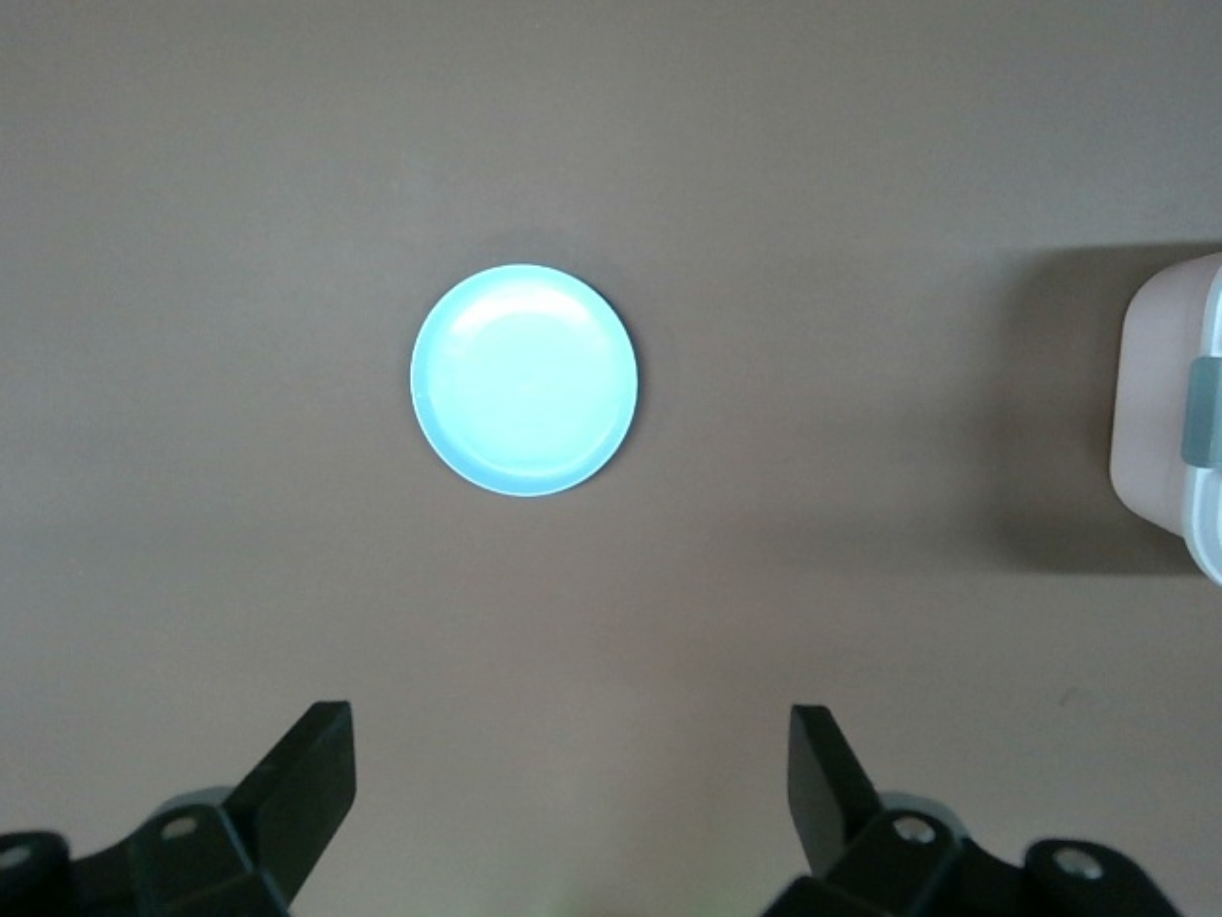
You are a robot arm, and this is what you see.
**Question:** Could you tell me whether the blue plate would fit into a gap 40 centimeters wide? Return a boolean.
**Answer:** true

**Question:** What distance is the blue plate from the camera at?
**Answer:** 60.6 centimeters or so.

